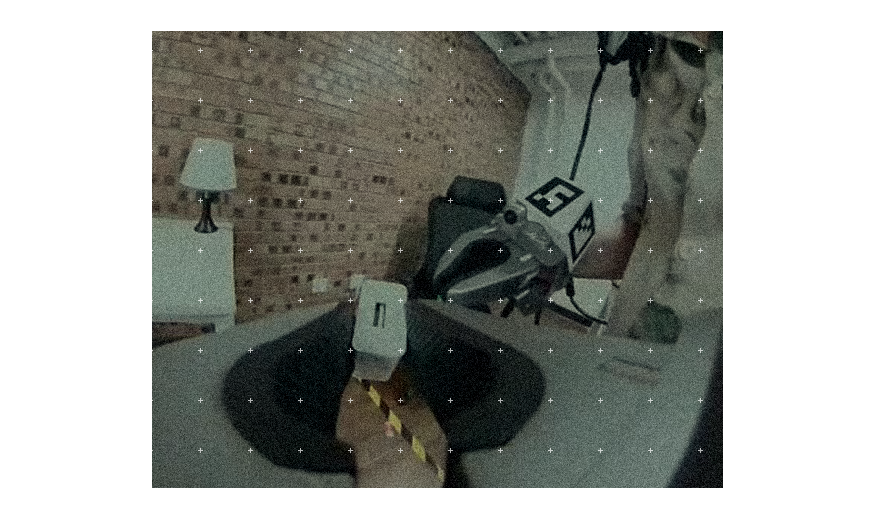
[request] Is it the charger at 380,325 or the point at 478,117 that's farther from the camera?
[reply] Probably the point at 478,117.
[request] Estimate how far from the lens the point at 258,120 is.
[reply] Around 0.62 m.
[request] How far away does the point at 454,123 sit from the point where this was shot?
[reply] The point at 454,123 sits about 1.48 m away.
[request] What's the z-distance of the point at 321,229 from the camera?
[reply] Roughly 1.09 m from the viewpoint.
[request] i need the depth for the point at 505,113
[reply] Roughly 1.94 m.
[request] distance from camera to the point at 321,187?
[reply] Its depth is about 0.98 m.
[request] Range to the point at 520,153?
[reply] The camera is 2.45 m from the point at 520,153.
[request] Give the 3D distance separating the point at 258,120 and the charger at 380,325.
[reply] About 1.04 m, straight-line.
